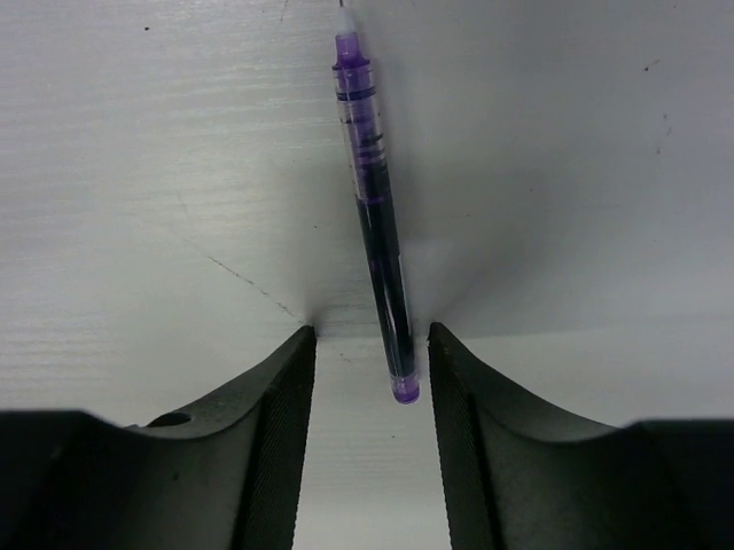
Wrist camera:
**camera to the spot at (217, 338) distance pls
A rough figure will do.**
16 cm

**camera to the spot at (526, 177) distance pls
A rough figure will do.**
13 cm

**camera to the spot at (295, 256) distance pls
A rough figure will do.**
14 cm

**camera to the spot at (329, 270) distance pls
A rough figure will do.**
14 cm

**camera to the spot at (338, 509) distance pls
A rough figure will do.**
21 cm

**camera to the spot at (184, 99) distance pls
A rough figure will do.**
11 cm

